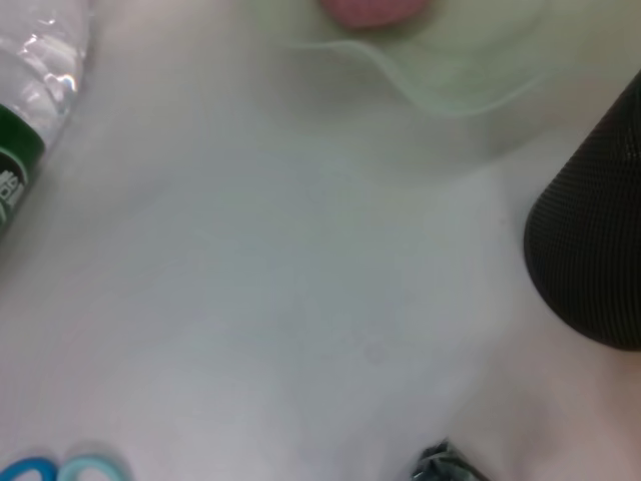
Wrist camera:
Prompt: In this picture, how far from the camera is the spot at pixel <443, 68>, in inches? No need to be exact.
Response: 11 inches

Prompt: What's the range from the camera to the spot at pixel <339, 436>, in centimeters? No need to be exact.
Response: 22 centimeters

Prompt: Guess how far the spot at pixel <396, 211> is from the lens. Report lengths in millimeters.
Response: 253 millimeters

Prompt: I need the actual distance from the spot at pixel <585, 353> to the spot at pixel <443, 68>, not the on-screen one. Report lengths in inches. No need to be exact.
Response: 5 inches

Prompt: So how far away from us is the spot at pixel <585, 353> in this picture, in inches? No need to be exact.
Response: 9 inches

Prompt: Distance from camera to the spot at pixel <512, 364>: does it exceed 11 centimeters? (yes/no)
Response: Yes

